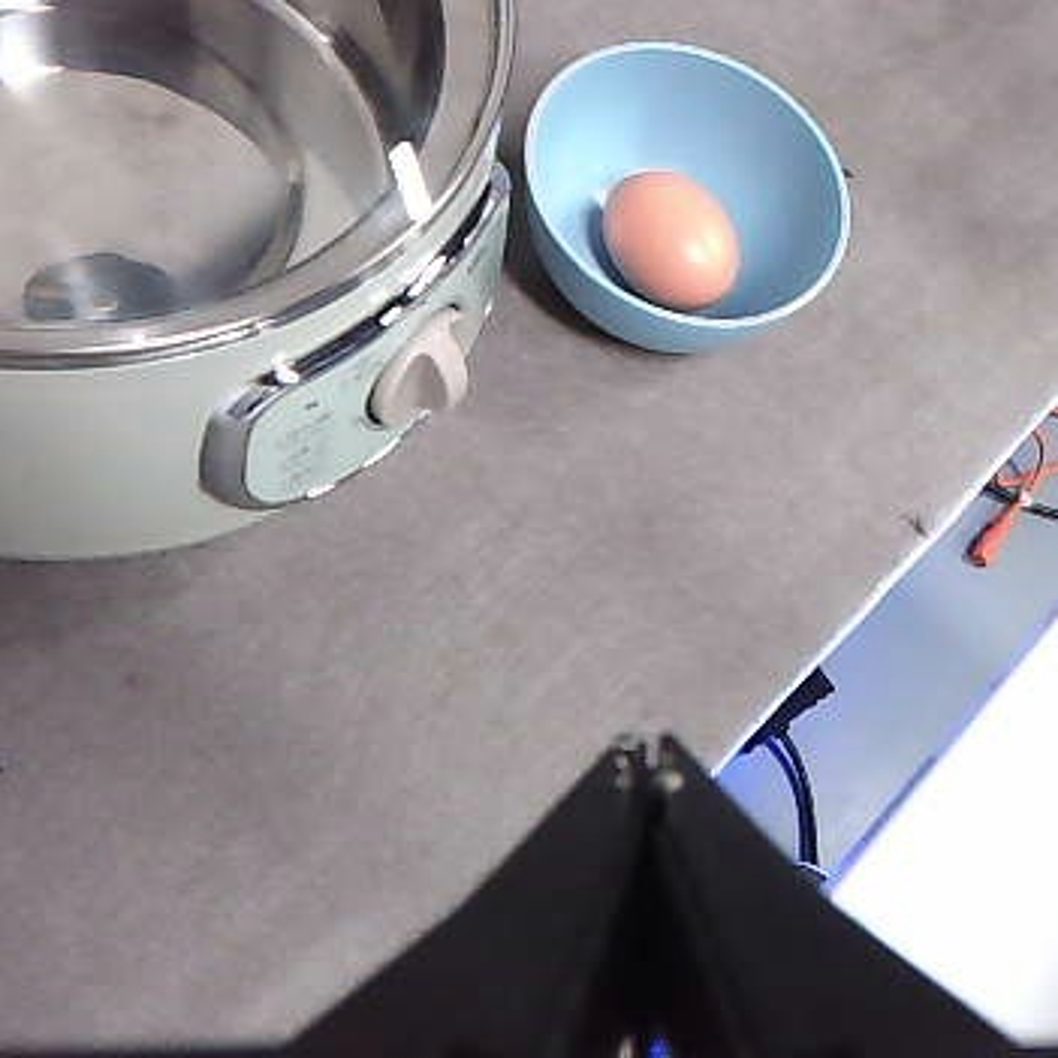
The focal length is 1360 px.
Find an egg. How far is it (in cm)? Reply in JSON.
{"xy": [667, 230], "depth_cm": 47.6}
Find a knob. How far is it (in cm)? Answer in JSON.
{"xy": [426, 381], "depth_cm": 37.9}
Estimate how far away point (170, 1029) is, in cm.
37.8
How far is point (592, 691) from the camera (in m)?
0.447
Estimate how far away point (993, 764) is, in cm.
47.0
